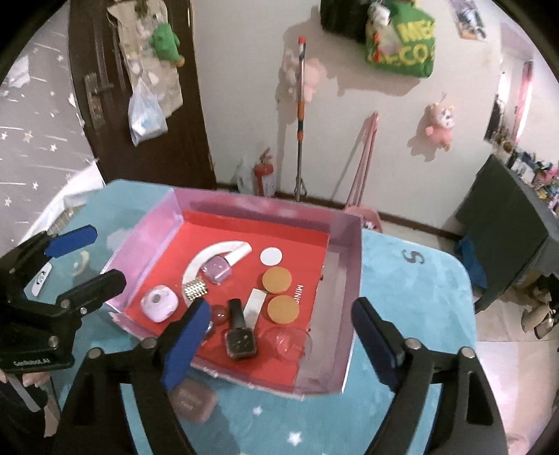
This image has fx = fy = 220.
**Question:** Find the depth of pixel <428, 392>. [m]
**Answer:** It's roughly 0.169 m from the lens.

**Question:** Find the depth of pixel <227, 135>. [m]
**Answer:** It's roughly 1.276 m from the lens.

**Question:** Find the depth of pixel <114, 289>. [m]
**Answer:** It's roughly 0.108 m from the lens.

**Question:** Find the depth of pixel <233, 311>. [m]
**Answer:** It's roughly 0.245 m from the lens.

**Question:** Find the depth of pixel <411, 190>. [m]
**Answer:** It's roughly 1.134 m from the lens.

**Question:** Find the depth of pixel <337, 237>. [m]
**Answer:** It's roughly 0.312 m from the lens.

